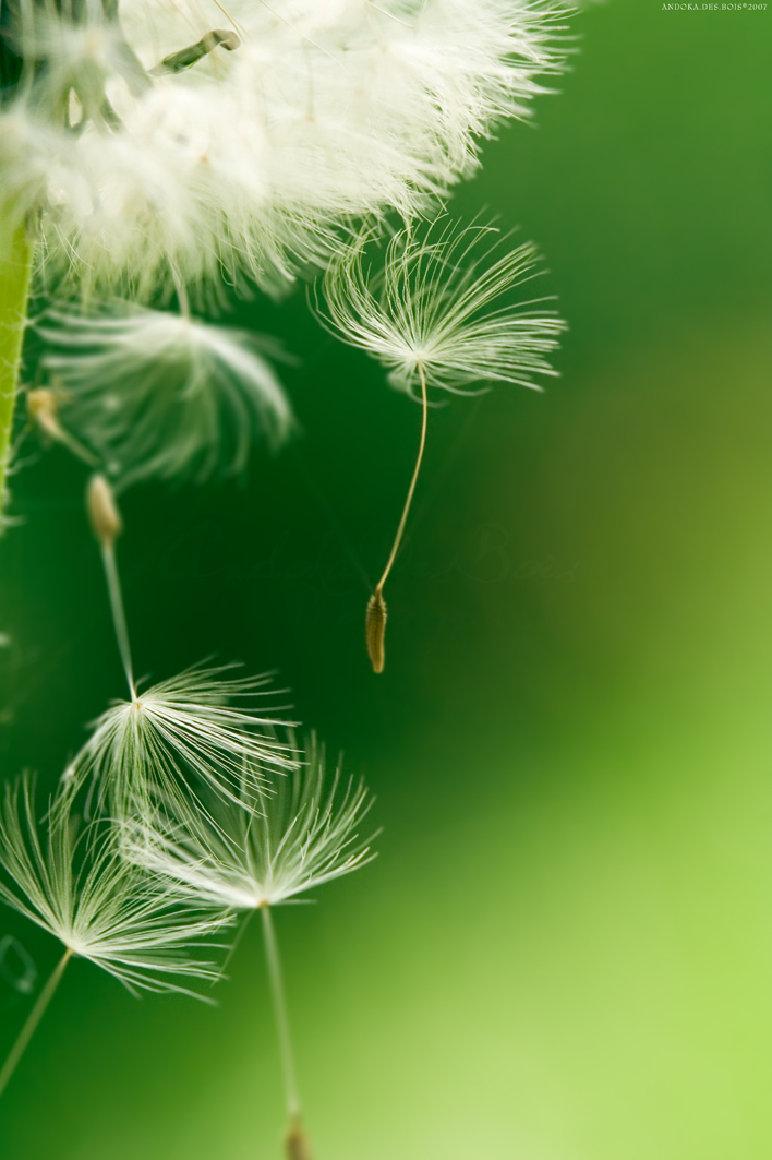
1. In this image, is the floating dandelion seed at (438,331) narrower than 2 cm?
yes
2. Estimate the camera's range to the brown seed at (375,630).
about 4.8 cm
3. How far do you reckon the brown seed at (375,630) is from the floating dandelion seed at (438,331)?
about 1.2 cm
